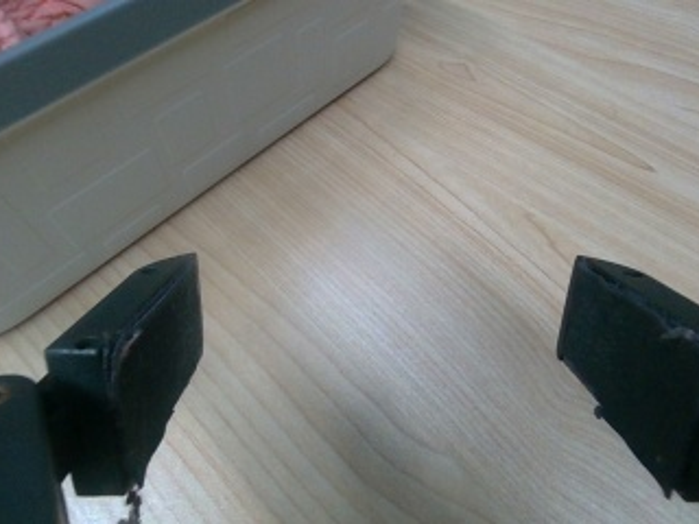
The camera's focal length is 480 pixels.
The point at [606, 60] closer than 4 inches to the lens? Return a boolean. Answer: false
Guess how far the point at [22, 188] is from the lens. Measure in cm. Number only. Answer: 13.3
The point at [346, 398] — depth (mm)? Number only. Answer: 154
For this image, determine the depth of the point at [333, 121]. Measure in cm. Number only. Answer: 22.5
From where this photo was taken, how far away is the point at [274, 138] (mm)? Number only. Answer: 210
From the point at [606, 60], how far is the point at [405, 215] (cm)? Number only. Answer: 14.9
